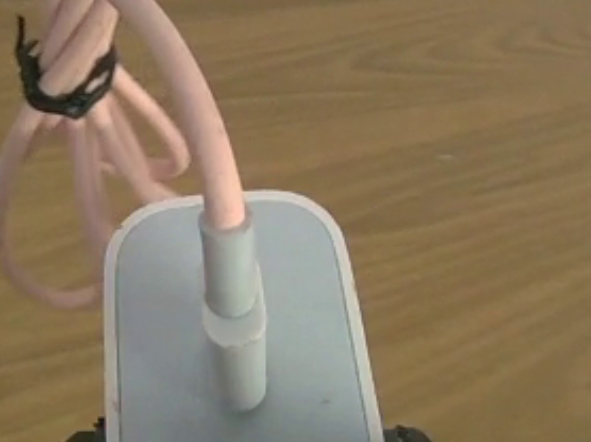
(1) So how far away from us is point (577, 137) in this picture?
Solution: Approx. 0.421 metres.
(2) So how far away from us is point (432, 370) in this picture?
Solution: Approx. 0.320 metres.
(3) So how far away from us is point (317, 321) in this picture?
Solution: Approx. 0.089 metres.
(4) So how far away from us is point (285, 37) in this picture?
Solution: Approx. 0.367 metres.
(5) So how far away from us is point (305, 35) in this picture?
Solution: Approx. 0.372 metres.
